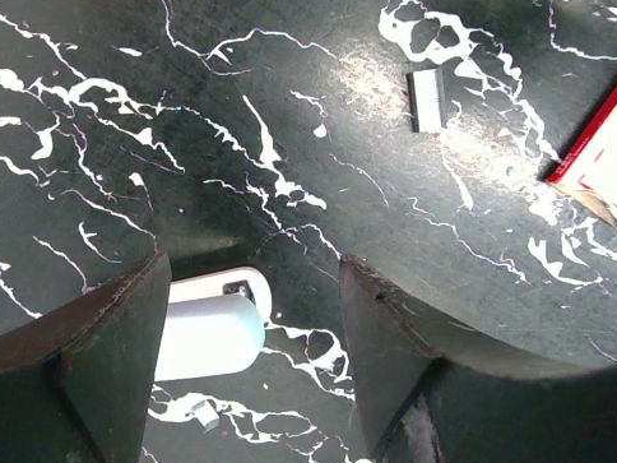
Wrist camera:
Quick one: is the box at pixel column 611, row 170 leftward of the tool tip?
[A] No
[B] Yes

[A] No

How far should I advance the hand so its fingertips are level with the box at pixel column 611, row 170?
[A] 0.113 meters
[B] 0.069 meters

[B] 0.069 meters

